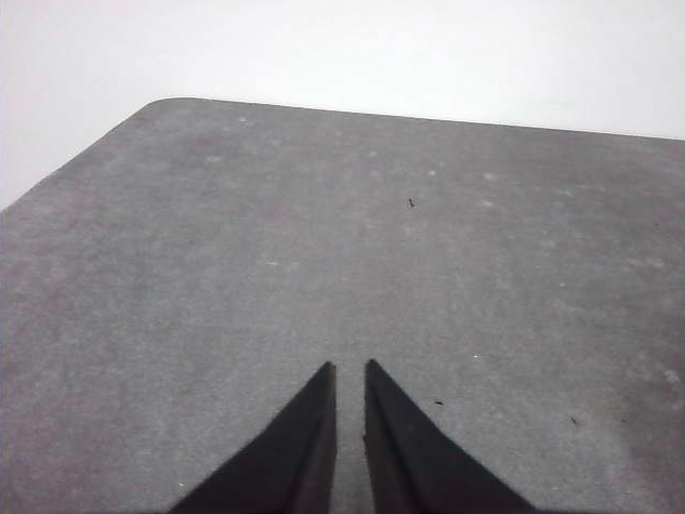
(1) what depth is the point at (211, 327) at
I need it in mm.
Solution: 308
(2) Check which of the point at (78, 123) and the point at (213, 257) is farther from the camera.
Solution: point at (78, 123)
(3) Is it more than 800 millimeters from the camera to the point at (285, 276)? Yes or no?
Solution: no
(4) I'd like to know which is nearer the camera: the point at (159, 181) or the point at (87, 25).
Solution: point at (159, 181)
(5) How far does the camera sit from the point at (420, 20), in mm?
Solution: 632
